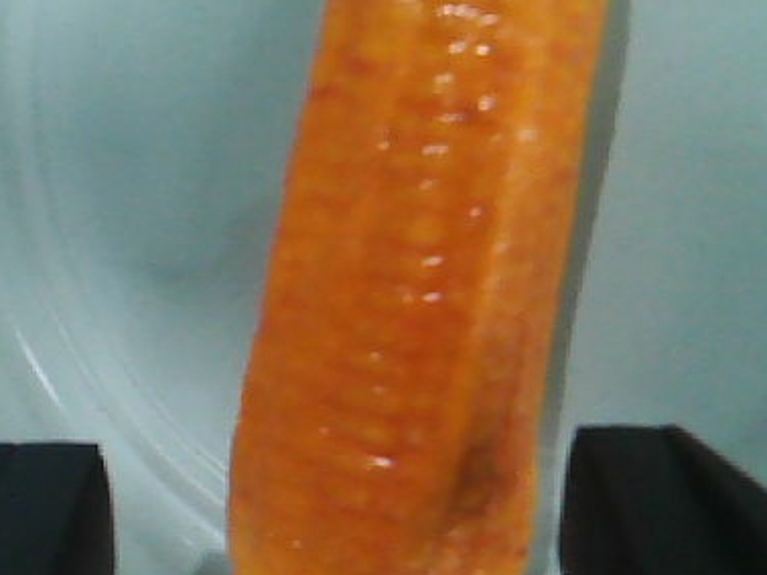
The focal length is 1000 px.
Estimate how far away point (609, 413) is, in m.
0.154
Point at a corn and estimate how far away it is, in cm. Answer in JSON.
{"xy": [392, 393], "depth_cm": 12.4}
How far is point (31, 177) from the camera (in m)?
0.179
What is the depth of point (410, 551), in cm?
12.5
